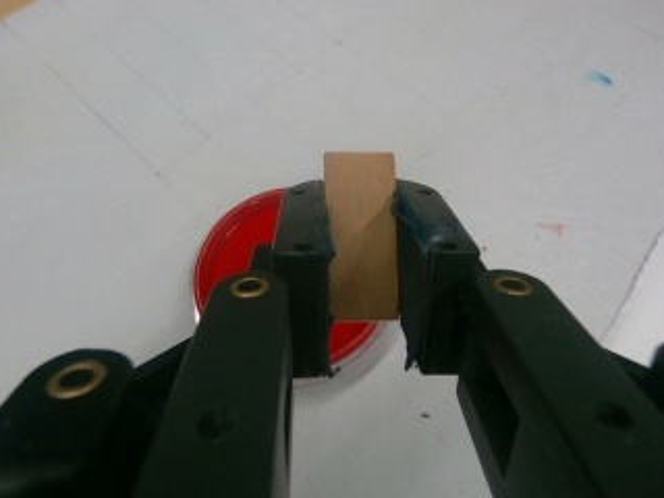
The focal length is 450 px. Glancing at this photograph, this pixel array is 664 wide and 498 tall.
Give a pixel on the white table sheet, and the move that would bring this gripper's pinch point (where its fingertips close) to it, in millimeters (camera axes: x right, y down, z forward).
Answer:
[81,156], offset (-127, -40, 111)

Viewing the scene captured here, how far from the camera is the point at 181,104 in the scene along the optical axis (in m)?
0.230

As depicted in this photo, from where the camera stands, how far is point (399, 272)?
10.2 cm

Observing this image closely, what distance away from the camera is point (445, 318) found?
0.278 ft

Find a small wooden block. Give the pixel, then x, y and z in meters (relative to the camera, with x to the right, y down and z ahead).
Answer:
[362, 235], at (0.007, -0.003, 0.103)

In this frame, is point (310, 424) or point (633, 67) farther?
point (633, 67)

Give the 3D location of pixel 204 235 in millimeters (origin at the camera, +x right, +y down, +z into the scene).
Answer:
(-56, -6, 199)

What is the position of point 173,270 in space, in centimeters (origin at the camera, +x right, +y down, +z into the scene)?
(-6.8, 0.9, 19.2)

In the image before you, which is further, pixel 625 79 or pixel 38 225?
pixel 625 79

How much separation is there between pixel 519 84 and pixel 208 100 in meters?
0.160

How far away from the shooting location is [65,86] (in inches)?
9.38

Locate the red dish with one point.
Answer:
(237,266)

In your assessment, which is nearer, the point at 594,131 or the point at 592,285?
the point at 592,285

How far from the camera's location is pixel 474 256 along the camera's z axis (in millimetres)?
82

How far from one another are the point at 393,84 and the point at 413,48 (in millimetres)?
28

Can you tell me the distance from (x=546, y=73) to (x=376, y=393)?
0.607 ft

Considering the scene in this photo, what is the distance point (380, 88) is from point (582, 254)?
125 millimetres

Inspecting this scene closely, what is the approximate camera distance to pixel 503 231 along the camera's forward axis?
196 millimetres

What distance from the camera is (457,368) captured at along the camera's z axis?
0.088m

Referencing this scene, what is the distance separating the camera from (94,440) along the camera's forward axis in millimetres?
51
